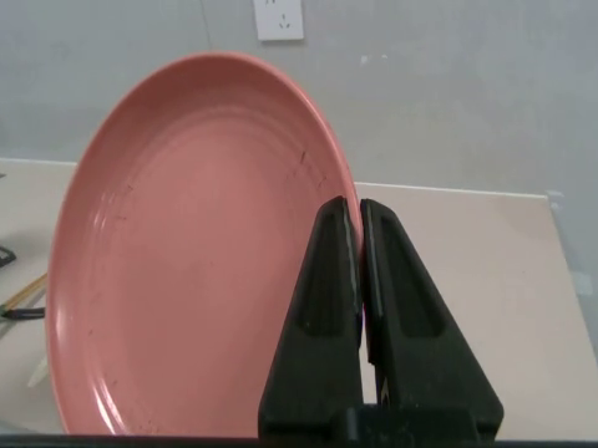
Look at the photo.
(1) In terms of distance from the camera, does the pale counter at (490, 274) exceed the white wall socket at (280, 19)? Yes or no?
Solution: No
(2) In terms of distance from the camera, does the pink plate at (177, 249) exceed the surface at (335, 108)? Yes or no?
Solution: No
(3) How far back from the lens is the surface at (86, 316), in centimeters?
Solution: 20.1 cm
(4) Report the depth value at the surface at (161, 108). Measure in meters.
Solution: 0.183 m
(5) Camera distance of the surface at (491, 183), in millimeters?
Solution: 704 mm
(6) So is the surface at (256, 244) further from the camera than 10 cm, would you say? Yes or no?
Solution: Yes
